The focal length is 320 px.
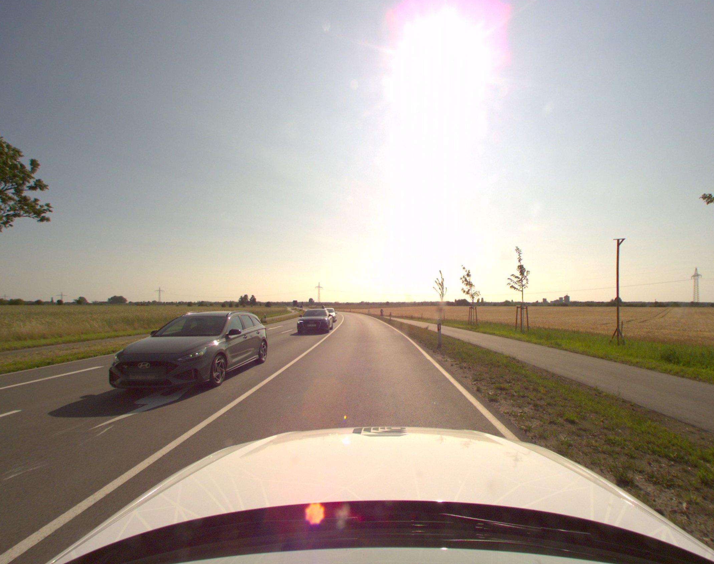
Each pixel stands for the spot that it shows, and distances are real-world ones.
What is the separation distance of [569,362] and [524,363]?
1.78m

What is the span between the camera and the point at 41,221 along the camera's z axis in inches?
700

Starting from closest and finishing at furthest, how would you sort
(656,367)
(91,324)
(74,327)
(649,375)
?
(649,375), (656,367), (74,327), (91,324)

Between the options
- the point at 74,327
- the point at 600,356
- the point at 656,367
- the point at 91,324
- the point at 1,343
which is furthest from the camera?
the point at 91,324

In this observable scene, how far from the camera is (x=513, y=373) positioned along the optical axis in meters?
6.93

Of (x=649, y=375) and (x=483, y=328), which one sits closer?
(x=649, y=375)

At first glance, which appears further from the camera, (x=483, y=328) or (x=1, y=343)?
(x=483, y=328)

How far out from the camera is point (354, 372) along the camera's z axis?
7346 millimetres

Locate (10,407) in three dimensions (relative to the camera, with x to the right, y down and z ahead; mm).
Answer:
(-5537, 1997, 5409)

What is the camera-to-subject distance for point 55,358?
10.9 meters

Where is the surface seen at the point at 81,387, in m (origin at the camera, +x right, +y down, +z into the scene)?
(-5.47, 2.10, 6.67)

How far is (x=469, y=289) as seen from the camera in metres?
30.5

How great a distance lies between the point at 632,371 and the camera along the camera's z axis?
7.90 meters

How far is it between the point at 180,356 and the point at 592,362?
35.5 feet

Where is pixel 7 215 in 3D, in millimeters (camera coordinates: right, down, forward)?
(-15994, -2975, 16080)

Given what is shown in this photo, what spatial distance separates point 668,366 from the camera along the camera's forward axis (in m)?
8.13

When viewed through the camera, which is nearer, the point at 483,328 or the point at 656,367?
the point at 656,367

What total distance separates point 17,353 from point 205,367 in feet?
47.6

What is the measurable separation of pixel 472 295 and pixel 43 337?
3146 cm

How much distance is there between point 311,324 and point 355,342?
5.93 m

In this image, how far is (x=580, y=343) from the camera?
13400 mm

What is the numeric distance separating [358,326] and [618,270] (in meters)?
16.2

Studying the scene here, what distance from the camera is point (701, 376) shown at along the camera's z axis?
711 cm
